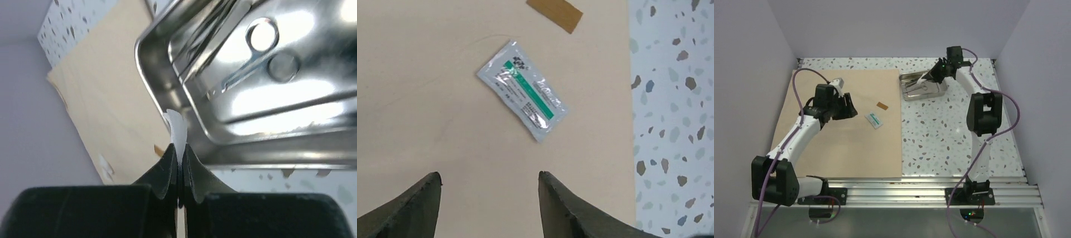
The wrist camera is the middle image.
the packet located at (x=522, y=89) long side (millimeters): 92
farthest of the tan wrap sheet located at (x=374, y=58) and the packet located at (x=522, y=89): packet
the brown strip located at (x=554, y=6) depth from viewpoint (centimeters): 28.5
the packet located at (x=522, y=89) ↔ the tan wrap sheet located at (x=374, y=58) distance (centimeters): 12.9
